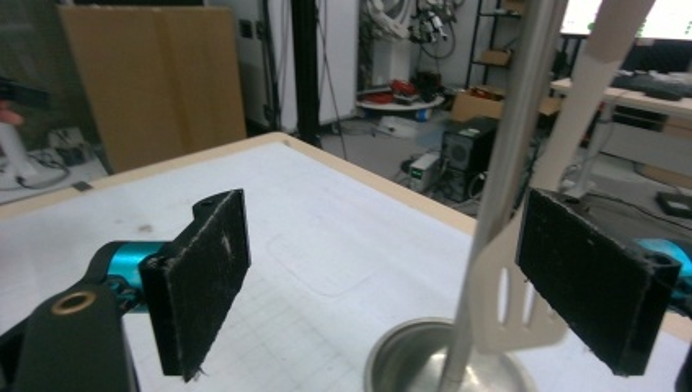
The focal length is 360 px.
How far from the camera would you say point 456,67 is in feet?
10.82

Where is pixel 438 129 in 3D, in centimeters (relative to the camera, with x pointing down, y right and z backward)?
(-52.5, 74.0, -284.6)

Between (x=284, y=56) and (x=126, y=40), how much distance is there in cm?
74.0

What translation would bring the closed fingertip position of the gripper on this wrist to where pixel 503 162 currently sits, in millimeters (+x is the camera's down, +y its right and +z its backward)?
(-25, 78, -83)

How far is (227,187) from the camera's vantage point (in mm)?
625

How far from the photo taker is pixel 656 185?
2.03 metres

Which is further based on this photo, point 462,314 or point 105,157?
point 105,157

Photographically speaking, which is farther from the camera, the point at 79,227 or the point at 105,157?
the point at 105,157

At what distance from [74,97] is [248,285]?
240.4 cm

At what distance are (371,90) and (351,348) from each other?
294.2 cm

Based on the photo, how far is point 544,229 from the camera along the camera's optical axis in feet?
0.28

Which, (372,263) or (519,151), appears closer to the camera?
(519,151)

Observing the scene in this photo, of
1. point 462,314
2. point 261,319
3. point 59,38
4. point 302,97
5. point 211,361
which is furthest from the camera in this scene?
point 59,38

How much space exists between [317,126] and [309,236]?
1.22 meters

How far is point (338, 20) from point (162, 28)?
3.648 ft

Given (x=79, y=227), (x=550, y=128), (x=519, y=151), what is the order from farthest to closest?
(x=550, y=128)
(x=79, y=227)
(x=519, y=151)

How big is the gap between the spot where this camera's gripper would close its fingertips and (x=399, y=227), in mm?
412

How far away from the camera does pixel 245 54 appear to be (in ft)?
7.38

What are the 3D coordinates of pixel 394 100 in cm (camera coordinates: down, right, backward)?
(-80.3, 40.8, -300.3)

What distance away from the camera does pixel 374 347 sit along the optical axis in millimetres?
339

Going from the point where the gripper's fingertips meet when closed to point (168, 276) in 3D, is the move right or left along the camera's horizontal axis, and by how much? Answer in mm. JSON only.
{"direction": "left", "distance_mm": 39}

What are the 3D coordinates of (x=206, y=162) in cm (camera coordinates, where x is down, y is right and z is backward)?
(-6.6, -28.2, -71.7)

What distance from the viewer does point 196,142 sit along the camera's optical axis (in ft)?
6.62

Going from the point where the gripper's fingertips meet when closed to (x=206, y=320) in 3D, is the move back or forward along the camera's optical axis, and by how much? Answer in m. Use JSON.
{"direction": "back", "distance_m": 0.037}

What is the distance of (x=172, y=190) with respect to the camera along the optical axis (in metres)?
0.62

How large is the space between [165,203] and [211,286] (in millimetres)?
564

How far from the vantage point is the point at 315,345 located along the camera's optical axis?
343 millimetres
